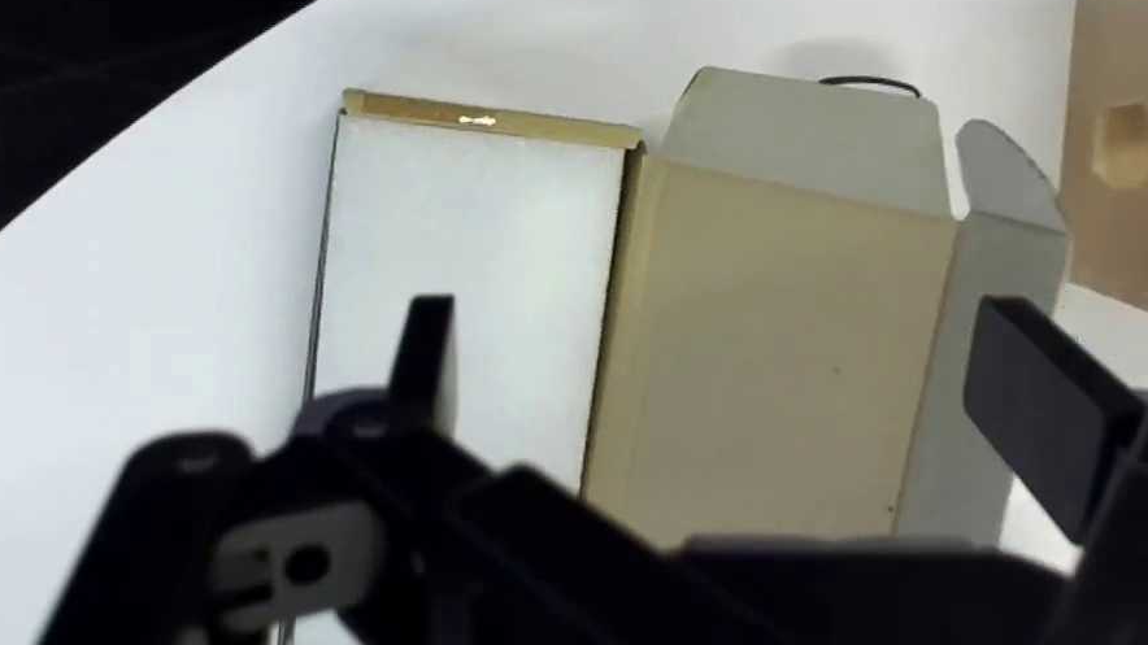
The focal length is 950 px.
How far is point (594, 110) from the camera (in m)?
0.422
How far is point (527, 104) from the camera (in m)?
0.418
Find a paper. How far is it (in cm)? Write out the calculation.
Position in the image: (485, 258)
Edge pixels: (322, 280), (600, 319)
Span in the image = √((600 - 322)² + (319 - 280)²) = 281 px
Actual span ≈ 11.6 cm
Distance from the camera = focal length × actual span / span in the image = 950 × 11.6 / 281 = 39.2 cm
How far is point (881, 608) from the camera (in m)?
0.089
